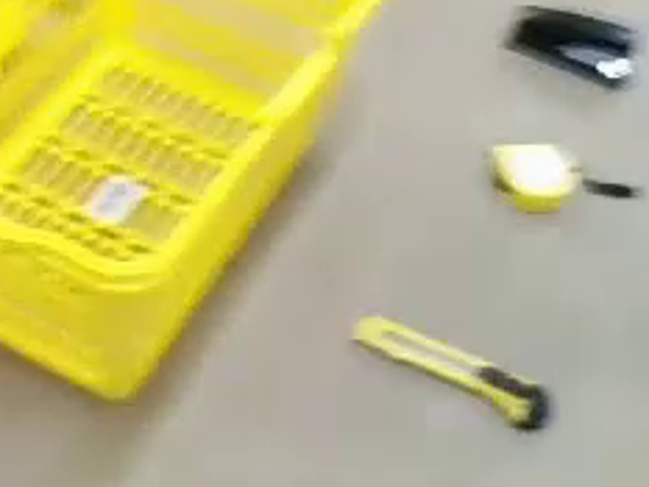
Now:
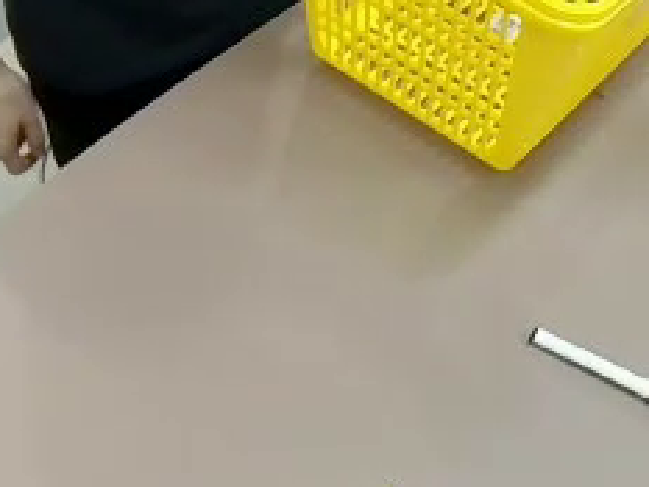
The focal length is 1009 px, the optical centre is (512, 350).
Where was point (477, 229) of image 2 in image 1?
[103, 478]
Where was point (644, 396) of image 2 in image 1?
out of view
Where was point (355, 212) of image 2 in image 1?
out of view
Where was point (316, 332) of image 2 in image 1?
out of view
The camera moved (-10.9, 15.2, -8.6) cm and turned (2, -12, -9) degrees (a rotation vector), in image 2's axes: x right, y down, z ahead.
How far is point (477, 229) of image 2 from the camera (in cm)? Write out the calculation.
Same point in image 1: (103, 478)
Lens distortion: too large to triangulate
Estimated depth: about 69.9 cm
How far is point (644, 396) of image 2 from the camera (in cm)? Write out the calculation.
Same point in image 1: out of view, so can't triangulate
Estimated depth: about 65.5 cm
